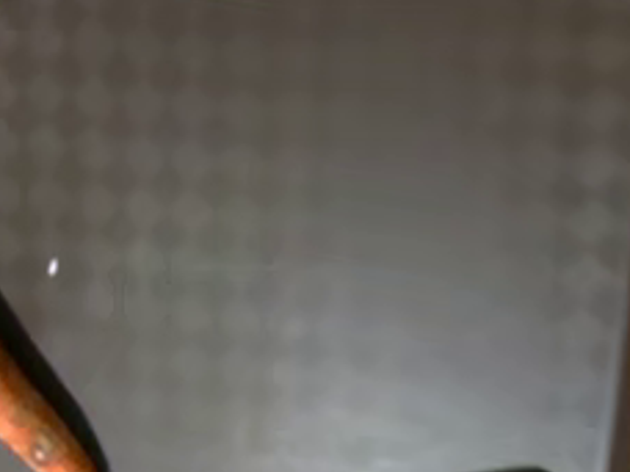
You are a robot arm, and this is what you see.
- the point at (x=131, y=302) depth (from camera): 325 millimetres
- depth at the point at (x=424, y=175): 287 millimetres
- range to the point at (x=106, y=147): 318 millimetres
- depth to the point at (x=241, y=81): 301 millimetres
- point-to-point distance the point at (x=390, y=324)–the point at (x=106, y=147): 113 millimetres
- true distance the point at (x=241, y=81) to the point at (x=109, y=62): 46 millimetres
